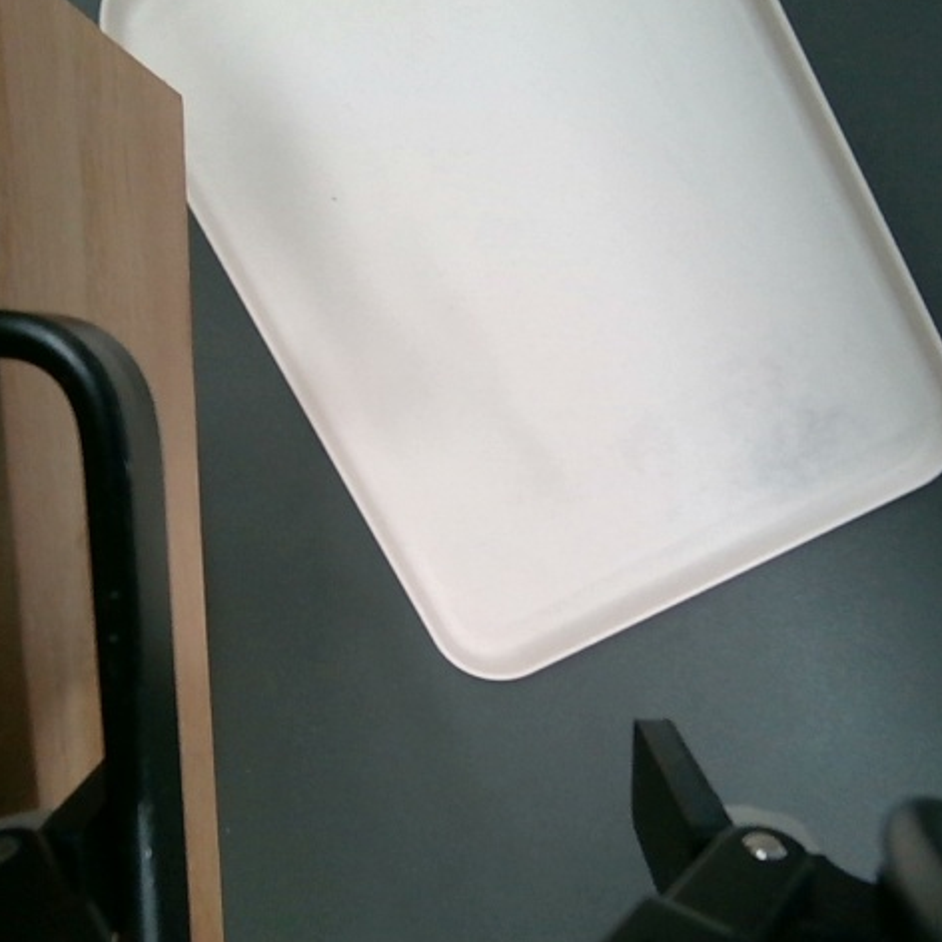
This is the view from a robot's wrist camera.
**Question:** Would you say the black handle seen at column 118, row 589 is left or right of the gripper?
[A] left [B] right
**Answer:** [A] left

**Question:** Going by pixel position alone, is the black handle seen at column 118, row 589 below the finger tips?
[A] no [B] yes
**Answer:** [A] no

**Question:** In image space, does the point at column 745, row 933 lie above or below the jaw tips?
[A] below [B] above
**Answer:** [A] below

